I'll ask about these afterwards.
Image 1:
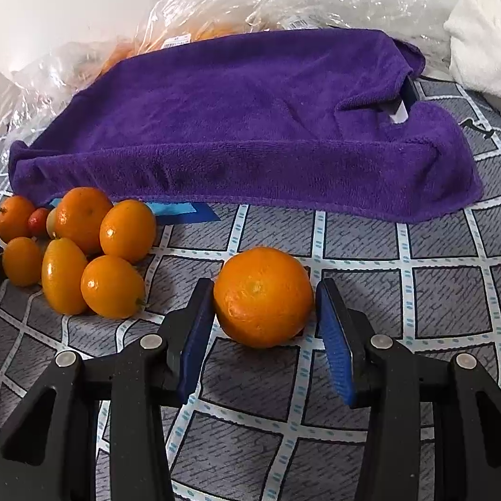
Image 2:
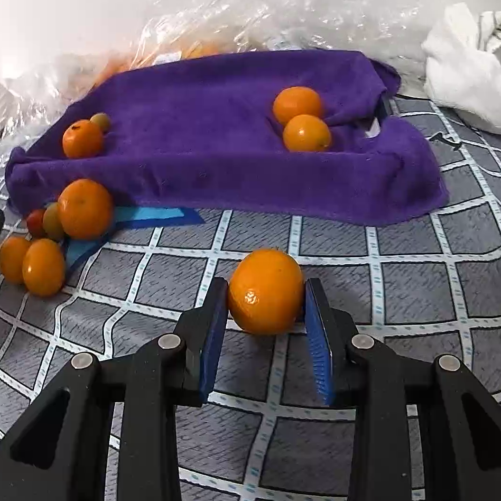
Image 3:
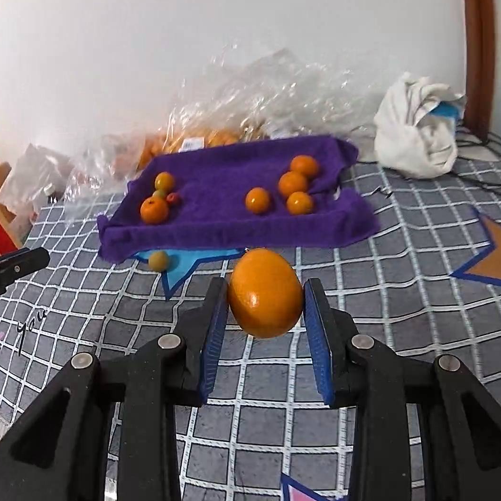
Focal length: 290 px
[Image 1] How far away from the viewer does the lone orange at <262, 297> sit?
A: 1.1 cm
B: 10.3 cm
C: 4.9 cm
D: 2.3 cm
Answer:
B
